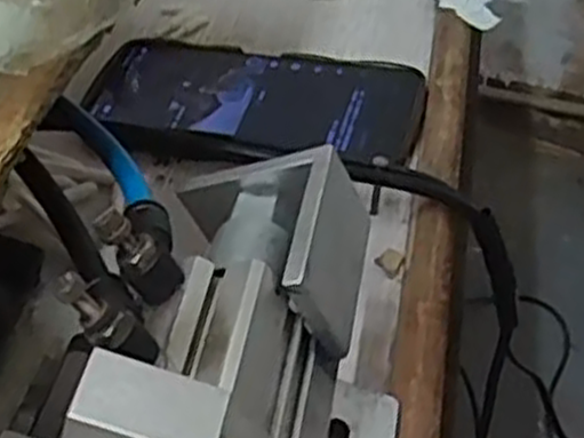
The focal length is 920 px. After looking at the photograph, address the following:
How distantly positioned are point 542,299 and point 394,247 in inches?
38.99

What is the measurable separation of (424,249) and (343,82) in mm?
122

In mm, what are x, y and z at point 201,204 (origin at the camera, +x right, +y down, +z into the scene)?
(-32, -5, 324)

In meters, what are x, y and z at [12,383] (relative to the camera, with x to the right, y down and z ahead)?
(-0.088, 0.052, 0.285)

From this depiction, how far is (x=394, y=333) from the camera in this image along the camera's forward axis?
35.9 centimetres

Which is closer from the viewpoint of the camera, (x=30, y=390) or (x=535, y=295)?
(x=30, y=390)

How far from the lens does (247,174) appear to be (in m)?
0.313

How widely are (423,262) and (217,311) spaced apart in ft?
0.493

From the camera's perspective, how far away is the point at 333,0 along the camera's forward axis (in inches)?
21.64

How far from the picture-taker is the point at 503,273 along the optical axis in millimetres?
433

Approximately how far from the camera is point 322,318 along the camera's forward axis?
269 mm

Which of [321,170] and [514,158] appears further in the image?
[514,158]

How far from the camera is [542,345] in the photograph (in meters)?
1.268

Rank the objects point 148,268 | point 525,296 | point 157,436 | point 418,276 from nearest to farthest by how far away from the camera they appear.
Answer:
point 157,436
point 148,268
point 418,276
point 525,296

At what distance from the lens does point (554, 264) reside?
4.453 ft

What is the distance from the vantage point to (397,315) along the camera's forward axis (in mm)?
366

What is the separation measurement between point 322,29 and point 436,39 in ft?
0.215

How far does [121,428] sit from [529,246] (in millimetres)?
1222

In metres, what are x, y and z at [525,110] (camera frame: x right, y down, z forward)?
(0.400, -0.187, 1.592)

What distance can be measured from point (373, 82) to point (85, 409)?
0.294 meters

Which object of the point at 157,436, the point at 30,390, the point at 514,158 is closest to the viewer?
the point at 157,436

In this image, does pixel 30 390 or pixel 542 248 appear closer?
pixel 30 390

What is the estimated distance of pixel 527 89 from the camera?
1.601m
